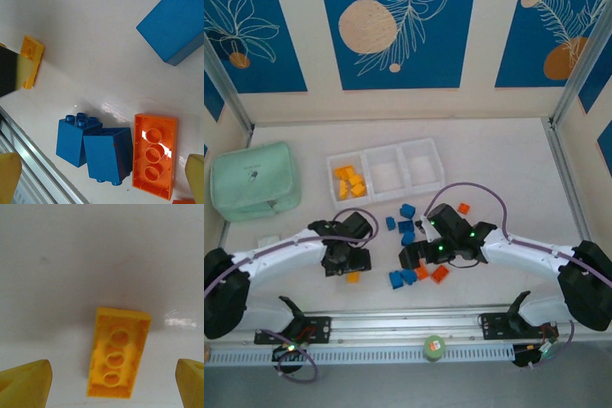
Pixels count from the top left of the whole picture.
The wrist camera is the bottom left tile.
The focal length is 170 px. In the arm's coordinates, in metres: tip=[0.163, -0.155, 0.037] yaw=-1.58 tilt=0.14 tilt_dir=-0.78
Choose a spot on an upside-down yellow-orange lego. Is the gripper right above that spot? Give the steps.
Upside-down yellow-orange lego: pixel (119, 359)
Spot straight below the gripper: (111, 356)
Gap right in the picture ≈ 0.005 m
Gap up in the picture ≈ -0.005 m
Picture right, in the arm's axes = (cos(yaw), sin(yaw)) = (cos(-1.58), sin(-1.58)) = (-0.009, -1.000)
Picture up, in the arm's axes = (-sin(yaw), cos(yaw)) = (1.000, -0.009)
Move = gap right × picture right + gap up × picture up = 0.005 × (-0.009, -1.000) + (-0.005) × (1.000, -0.009) = (-0.005, -0.005) m
Target = tip + move = (0.163, -0.155) + (-0.005, -0.005) = (0.158, -0.160) m
Length of the move = √((-0.005)² + (-0.005)²) = 0.007 m
Lined up (within 0.02 m)? 0.007 < 0.02, so yes
